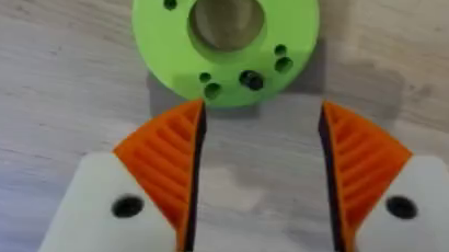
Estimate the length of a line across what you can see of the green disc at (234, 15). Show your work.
True size ≈ 8.9 cm
Opposite edges: (133, 15), (318, 15)
Apparent size = 318 - 133 = 185 px
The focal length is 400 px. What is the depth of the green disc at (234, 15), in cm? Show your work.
Distance from the camera = focal length * true size / apparent size = 400 * 8.9 / 185 = 19.2 cm
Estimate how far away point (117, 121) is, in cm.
23.5
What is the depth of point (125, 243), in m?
0.119
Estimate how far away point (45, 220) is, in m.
0.264
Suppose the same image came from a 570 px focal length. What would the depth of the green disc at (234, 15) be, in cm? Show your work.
Distance from the camera = focal length * true size / apparent size = 570 * 8.9 / 185 = 27.4 cm
